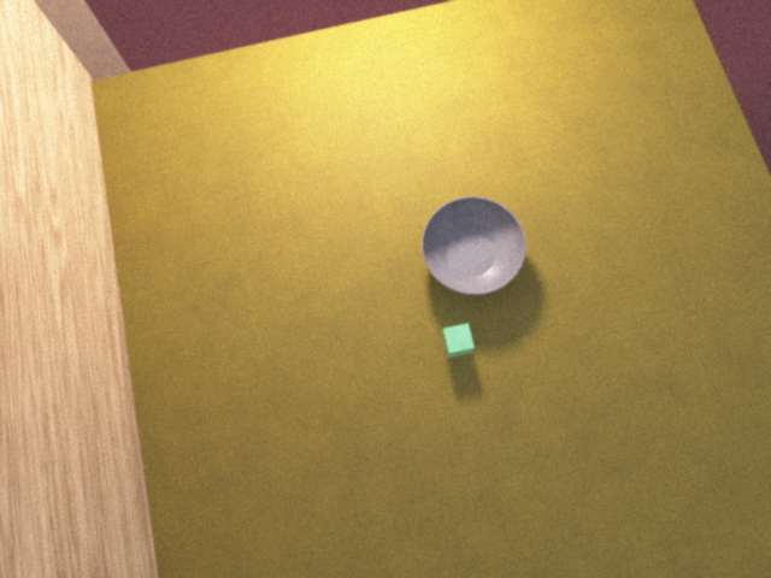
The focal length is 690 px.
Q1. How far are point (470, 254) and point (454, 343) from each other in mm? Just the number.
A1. 168

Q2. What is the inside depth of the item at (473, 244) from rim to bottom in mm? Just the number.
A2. 48

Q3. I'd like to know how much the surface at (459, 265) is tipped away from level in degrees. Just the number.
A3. 1

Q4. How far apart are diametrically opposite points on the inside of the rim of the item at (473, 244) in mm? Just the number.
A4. 165

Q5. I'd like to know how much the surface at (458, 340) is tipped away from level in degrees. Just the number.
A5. 0

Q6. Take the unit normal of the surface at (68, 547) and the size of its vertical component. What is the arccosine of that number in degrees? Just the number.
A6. 90

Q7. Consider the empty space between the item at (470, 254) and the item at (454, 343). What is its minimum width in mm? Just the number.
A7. 46

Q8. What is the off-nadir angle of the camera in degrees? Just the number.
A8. 16

